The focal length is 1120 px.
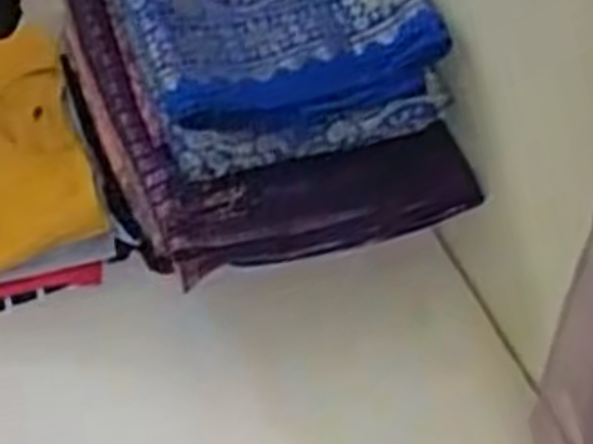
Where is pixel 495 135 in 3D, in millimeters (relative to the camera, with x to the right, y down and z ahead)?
(142, -62, 803)

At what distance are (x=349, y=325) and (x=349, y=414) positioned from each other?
0.224 ft

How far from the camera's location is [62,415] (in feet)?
2.832

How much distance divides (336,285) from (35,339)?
0.237m

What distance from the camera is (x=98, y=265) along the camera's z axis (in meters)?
0.908

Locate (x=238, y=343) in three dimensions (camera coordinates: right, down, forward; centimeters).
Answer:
(-4.4, 9.1, 84.8)

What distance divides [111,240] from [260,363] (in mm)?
152

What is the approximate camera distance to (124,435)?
33.95 inches

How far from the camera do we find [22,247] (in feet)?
2.797

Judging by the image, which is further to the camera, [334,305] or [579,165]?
[334,305]

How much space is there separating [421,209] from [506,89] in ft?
0.438

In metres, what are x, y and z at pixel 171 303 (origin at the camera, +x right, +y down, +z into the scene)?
(-0.095, 0.062, 0.851)

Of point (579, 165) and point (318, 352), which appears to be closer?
point (579, 165)

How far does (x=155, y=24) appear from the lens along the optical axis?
83.2 centimetres

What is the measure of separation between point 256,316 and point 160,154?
144mm

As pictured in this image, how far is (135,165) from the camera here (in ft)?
2.954

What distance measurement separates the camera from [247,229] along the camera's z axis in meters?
0.824

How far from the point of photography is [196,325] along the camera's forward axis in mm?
846

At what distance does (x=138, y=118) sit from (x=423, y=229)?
0.793 feet

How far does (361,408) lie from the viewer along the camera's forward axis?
0.885 metres
